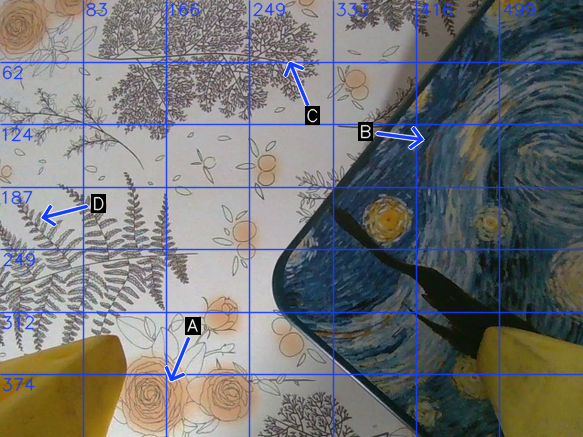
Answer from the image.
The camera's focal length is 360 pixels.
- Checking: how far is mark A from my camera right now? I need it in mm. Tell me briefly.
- Somewhere near 187 millimetres.
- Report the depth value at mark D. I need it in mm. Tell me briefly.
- 210 millimetres or so.
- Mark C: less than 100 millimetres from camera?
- No
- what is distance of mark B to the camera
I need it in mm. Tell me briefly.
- Roughly 120 millimetres.
